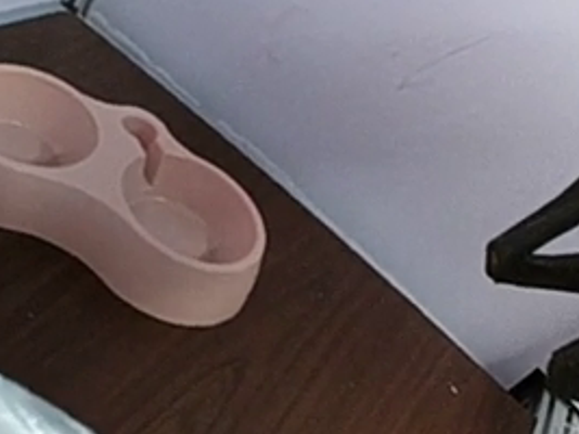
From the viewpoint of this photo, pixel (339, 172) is 81.1 centimeters away.
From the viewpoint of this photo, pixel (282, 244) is 70.7 centimeters away.
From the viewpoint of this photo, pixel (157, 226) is 61.1 centimeters away.
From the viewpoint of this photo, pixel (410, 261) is 81.1 centimeters away.
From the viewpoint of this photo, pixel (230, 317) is 59.3 centimeters away.
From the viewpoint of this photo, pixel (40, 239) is 54.0 centimeters away.
